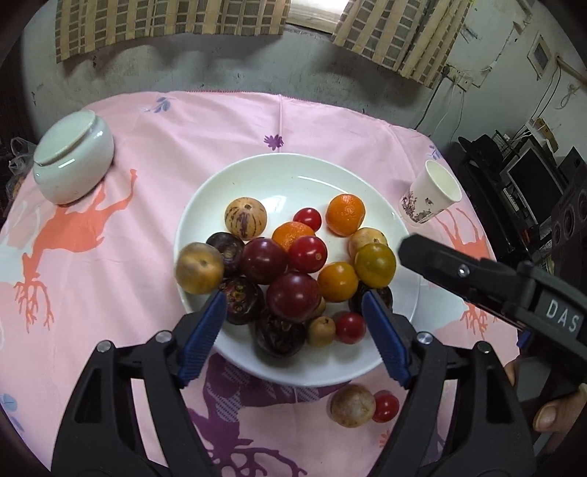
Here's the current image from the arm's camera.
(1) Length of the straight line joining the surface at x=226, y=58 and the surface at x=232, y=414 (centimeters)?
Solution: 95.3 cm
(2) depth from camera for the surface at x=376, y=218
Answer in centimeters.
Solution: 27.7 cm
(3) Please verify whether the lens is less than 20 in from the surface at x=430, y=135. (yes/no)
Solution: No
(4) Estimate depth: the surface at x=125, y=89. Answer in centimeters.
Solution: 58.5 cm
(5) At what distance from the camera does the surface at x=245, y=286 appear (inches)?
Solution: 7.1 in
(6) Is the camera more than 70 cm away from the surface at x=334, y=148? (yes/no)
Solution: No
